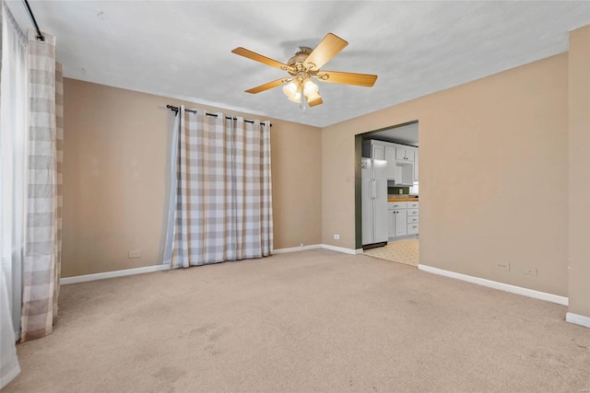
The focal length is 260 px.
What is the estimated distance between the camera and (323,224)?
5.44 metres

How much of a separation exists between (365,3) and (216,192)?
307 centimetres

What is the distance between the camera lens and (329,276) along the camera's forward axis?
344 cm

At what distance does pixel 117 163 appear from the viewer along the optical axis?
3475 mm

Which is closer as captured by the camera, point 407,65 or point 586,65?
point 586,65

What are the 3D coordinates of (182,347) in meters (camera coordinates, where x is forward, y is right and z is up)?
(1.82, -0.78, -1.04)

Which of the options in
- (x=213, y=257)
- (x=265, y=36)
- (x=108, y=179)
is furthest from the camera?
(x=213, y=257)

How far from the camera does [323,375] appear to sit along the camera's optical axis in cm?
153

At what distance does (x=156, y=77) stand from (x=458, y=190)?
3987 millimetres

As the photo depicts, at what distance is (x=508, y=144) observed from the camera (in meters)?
2.93

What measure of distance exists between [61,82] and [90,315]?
206 cm

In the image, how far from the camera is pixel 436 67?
2.90 meters

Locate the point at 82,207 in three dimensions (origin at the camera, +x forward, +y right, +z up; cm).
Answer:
(325, -261, -14)

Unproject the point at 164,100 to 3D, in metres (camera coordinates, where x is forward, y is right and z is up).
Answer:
(3.80, -1.87, 1.38)

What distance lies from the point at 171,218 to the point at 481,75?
4.34m

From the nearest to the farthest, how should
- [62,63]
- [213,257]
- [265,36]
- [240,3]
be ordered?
1. [240,3]
2. [265,36]
3. [62,63]
4. [213,257]

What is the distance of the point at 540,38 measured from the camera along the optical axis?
7.72ft

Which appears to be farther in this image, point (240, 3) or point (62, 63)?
point (62, 63)

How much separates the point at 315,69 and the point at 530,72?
2.33m

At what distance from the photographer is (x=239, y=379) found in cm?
151

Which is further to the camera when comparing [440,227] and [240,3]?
[440,227]

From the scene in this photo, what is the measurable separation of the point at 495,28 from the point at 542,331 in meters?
2.46

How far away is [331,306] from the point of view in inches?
98.6
